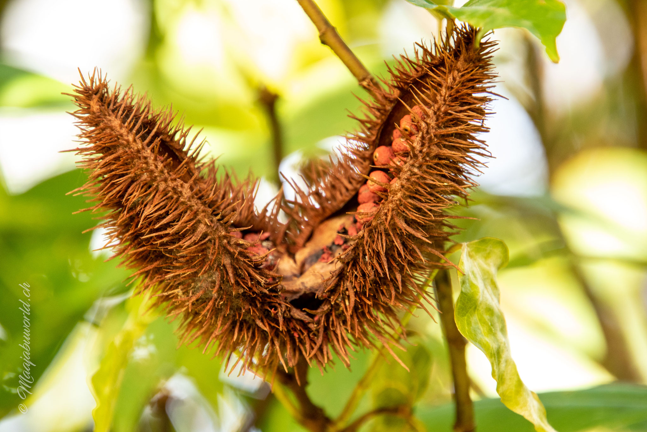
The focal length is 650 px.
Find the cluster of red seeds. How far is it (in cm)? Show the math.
Position in the image: (384, 164)
Edges: (358, 223), (419, 105)
Span in the image = sqrt((419 - 358)^2 + (223 - 105)^2) = 133 px
Physical span: about 1.8 cm
Distance from the camera = focal length * physical span / span in the image = 650 * 1.8 / 133 = 8.8 cm
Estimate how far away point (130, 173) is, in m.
0.080
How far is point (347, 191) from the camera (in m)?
0.093
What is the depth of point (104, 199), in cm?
8.2
